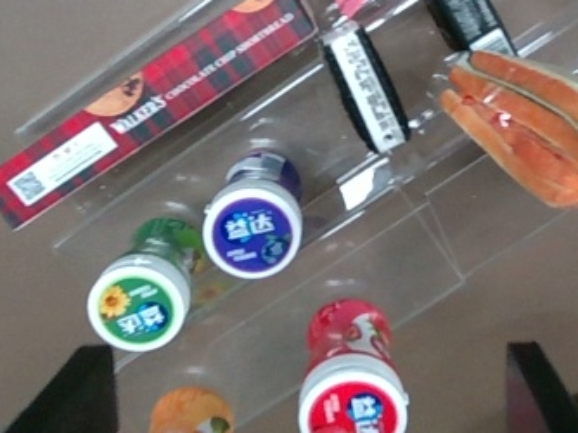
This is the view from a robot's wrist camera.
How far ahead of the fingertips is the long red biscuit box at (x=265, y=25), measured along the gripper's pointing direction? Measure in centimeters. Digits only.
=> 26.5
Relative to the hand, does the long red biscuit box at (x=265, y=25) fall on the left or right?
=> left
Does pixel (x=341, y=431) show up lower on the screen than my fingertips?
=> yes
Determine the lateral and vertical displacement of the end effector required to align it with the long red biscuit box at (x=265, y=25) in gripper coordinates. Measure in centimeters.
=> left by 4.9; up by 7.8
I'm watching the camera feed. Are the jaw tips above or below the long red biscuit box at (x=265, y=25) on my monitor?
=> below
